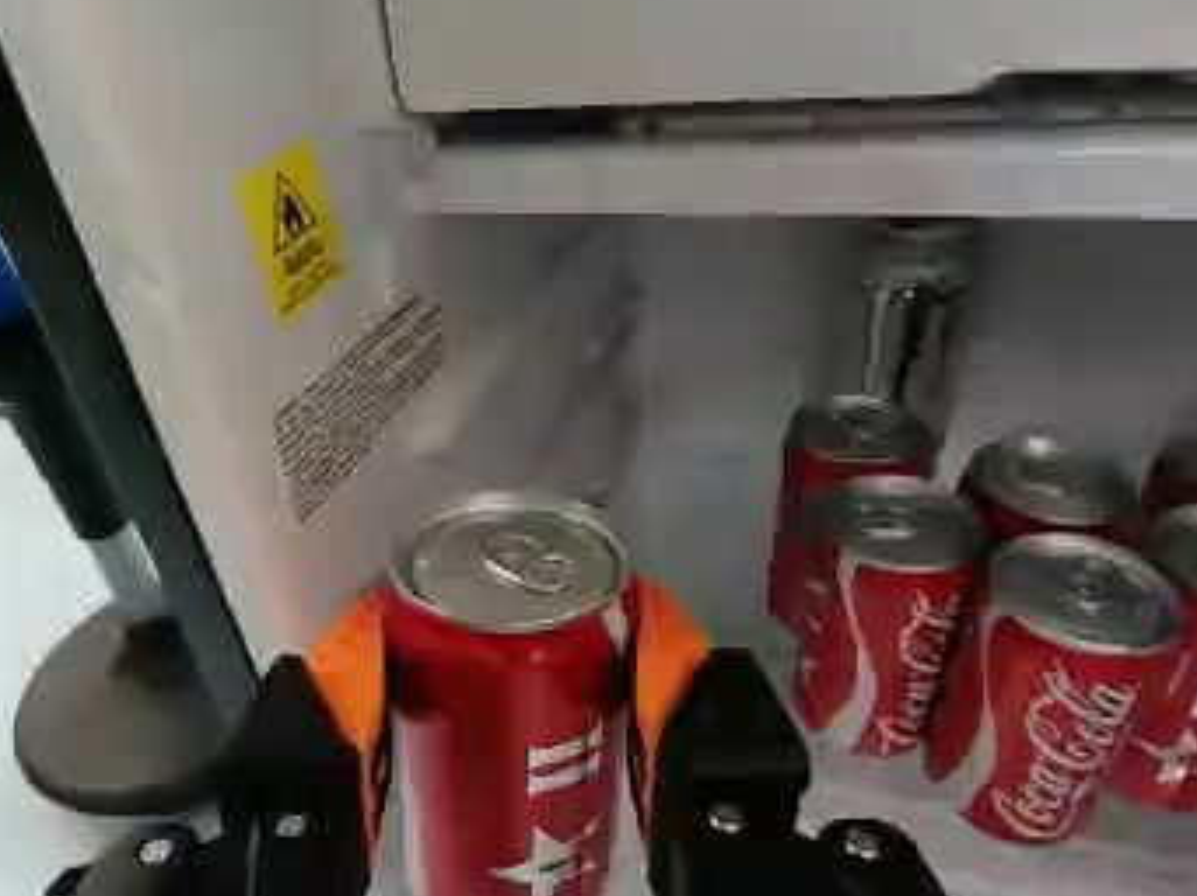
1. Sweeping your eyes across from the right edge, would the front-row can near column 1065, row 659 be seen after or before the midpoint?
before
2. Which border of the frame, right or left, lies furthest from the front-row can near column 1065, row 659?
left
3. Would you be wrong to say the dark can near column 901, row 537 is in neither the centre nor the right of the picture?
yes
